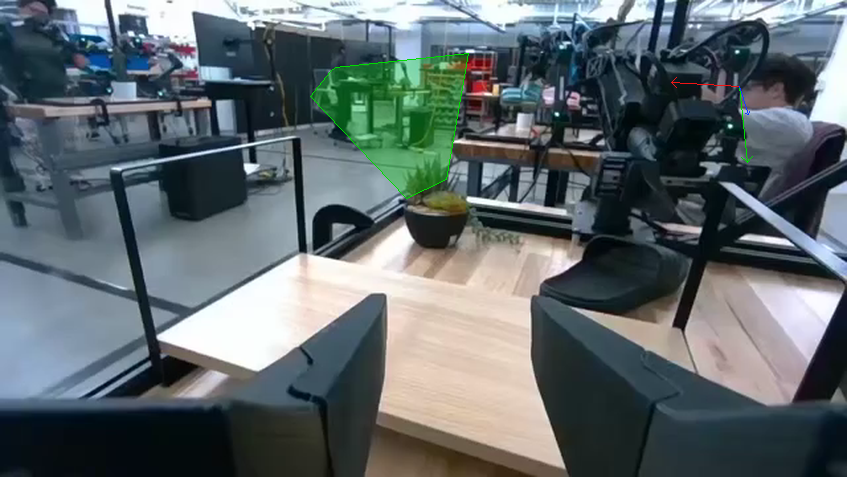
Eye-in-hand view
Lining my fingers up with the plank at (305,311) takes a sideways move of 12.0 cm to the left.
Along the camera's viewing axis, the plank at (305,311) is 38.6 cm out.
